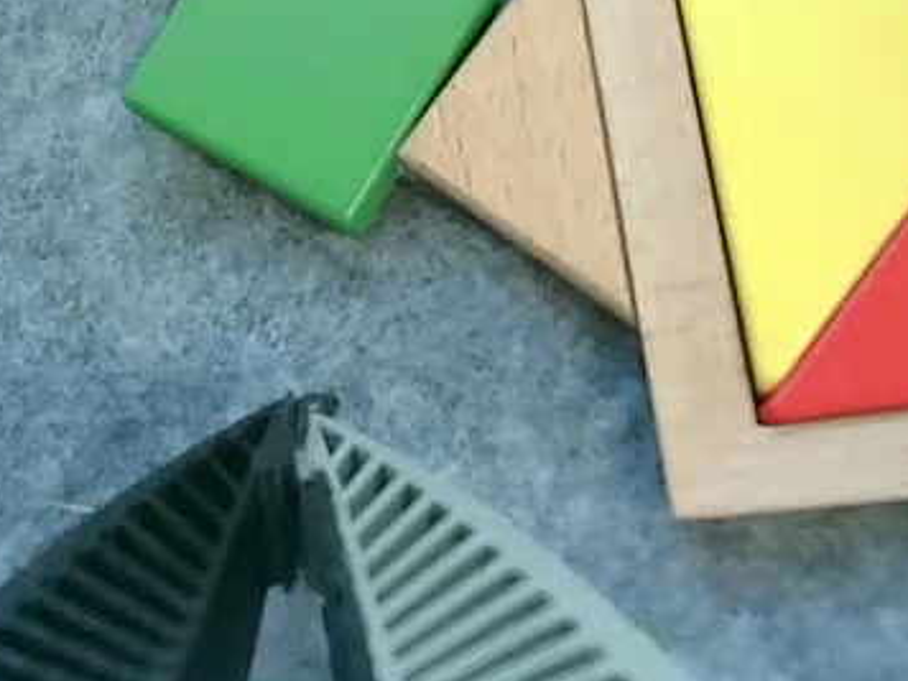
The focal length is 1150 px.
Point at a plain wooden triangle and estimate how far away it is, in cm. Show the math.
Location: (531, 133)
Edges: (401, 158), (600, 124)
Apparent size = √((600 - 401)² + (158 - 124)²) = 202 px
Actual size ≈ 2.4 cm
Depth = focal length × actual size / apparent size = 1150 × 2.4 / 202 = 13.7 cm
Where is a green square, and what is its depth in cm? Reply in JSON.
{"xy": [309, 52], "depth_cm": 14.5}
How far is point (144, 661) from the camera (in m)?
0.092
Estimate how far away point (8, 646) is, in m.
0.092
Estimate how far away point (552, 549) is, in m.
0.138
